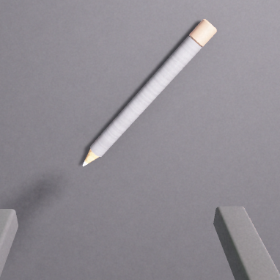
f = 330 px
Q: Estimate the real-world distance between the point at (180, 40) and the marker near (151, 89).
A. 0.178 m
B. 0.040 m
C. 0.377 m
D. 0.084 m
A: B. 0.040 m
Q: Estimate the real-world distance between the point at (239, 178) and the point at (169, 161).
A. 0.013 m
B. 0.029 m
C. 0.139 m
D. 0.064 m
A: D. 0.064 m
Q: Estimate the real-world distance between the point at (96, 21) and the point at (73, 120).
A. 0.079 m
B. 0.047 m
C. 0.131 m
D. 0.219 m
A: A. 0.079 m
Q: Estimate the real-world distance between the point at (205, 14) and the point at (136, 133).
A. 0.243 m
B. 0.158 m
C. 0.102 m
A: C. 0.102 m
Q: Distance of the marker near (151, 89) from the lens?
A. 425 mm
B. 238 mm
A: B. 238 mm
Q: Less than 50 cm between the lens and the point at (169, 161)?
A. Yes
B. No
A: A. Yes
